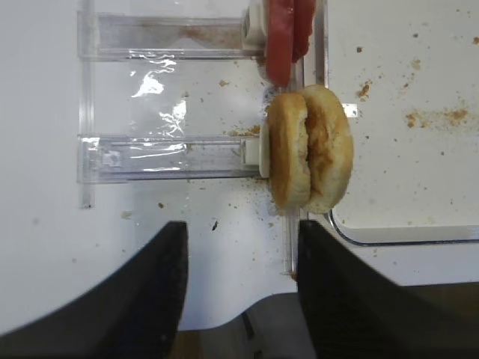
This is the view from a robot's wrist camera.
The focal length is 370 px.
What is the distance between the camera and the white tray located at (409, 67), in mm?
327
